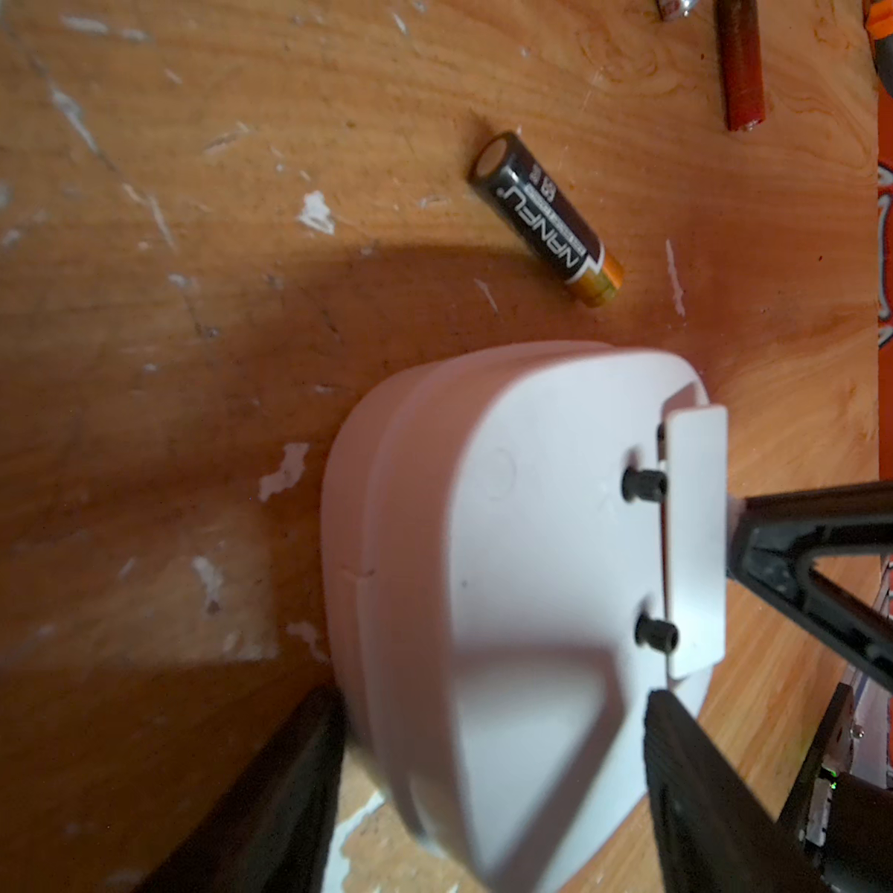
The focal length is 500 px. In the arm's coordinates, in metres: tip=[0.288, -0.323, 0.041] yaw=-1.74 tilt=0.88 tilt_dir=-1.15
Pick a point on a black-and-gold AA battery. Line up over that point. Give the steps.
Black-and-gold AA battery: pixel (513, 184)
Spot straight below the gripper: (496, 715)
Error right in the image ≈ 0.016 m
Error up in the image ≈ 0.101 m
Image right, in the arm's axes = (cos(yaw), sin(yaw)) = (cos(-1.74), sin(-1.74)) = (-0.168, -0.986)
Image up, in the arm's axes = (-sin(yaw), cos(yaw)) = (0.986, -0.168)
Move = error right * image right + error up * image up = 0.016 * (-0.168, -0.986) + 0.101 * (0.986, -0.168) = (0.097, -0.033) m
New position = tip + move = (0.288, -0.323) + (0.097, -0.033) = (0.385, -0.356) m
Length of the move = sqrt(0.097^2 + (-0.033)^2) = 0.102 m
Lined up before the move (within 0.02 m)? 0.102 >= 0.02, so no
